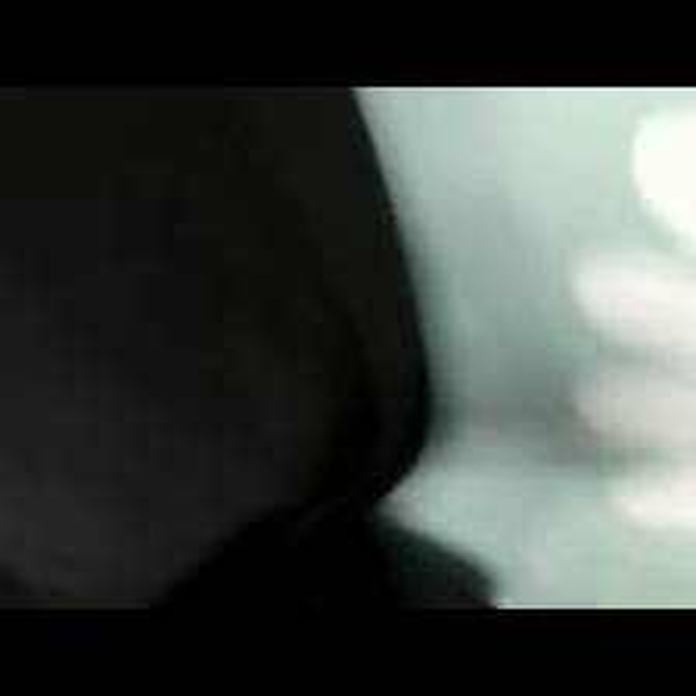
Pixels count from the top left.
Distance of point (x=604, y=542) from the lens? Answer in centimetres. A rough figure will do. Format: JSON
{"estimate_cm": 16}
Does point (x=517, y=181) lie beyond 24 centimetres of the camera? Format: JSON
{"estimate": false}
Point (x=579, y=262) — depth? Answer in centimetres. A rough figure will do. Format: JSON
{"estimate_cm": 12}
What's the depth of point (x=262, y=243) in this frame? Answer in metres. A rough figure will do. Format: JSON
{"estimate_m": 0.14}
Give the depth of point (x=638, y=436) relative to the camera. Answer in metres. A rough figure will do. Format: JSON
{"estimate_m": 0.14}
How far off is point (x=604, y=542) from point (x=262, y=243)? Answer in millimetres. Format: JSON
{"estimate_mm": 100}
